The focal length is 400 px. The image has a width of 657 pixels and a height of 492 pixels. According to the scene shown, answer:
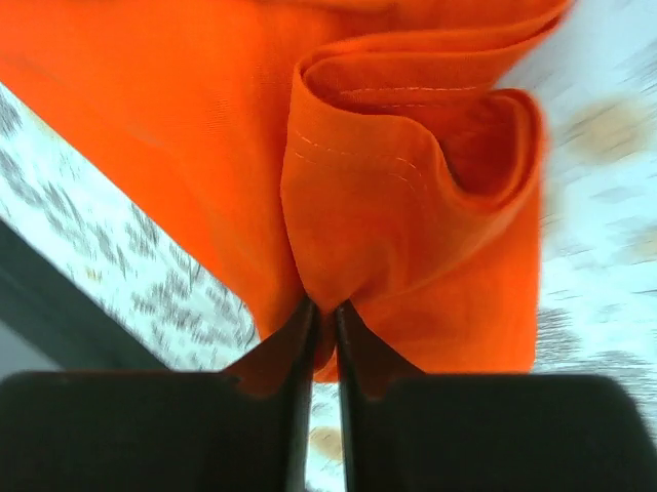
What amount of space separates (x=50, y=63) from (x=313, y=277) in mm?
143

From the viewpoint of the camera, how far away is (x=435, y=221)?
0.141 metres

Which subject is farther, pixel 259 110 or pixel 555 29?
pixel 259 110

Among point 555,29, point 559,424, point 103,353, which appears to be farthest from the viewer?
point 103,353

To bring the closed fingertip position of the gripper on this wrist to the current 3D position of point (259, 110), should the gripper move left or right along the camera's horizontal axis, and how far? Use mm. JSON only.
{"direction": "left", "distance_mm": 24}

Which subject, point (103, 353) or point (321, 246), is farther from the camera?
point (103, 353)

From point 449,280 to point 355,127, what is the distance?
0.068m

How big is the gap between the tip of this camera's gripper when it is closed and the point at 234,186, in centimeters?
5.8

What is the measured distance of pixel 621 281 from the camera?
15.0cm

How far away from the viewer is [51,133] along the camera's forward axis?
0.196 m

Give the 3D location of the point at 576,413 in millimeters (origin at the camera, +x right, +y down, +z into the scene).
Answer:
(20, 13, 32)

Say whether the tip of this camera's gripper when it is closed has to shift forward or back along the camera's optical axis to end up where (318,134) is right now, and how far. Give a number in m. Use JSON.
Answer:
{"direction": "back", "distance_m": 0.018}

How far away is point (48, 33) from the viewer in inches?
6.20

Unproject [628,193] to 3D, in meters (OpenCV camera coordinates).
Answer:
(0.100, -0.019, 0.133)

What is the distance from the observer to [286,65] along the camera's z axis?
0.450 feet

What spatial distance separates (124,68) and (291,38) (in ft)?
0.235

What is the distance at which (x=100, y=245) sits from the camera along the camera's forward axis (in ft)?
0.760

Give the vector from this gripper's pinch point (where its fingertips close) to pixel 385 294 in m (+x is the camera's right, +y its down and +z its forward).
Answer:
(0.023, -0.003, 0.003)

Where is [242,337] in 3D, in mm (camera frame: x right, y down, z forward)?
(-51, 52, 238)

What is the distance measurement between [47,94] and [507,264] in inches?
8.12

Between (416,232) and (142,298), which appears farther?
(142,298)

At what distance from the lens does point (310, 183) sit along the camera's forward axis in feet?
0.454

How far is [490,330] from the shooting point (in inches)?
6.47

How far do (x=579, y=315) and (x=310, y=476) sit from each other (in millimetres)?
237

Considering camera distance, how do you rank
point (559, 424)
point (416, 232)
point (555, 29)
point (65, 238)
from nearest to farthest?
point (559, 424) → point (555, 29) → point (416, 232) → point (65, 238)

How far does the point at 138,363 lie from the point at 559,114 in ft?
0.977

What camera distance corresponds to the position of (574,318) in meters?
0.165
